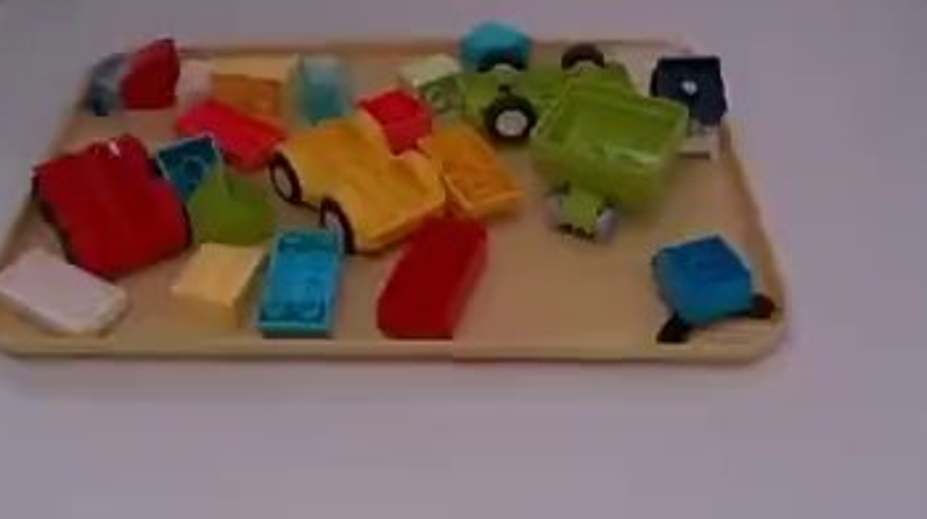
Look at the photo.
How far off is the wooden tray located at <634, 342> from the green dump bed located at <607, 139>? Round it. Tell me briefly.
approx 11 cm

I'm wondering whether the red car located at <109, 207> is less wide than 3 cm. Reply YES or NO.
NO

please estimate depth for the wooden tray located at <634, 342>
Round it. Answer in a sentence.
I'd estimate 47 cm.

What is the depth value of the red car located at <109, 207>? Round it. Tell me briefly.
Looks like 52 cm.

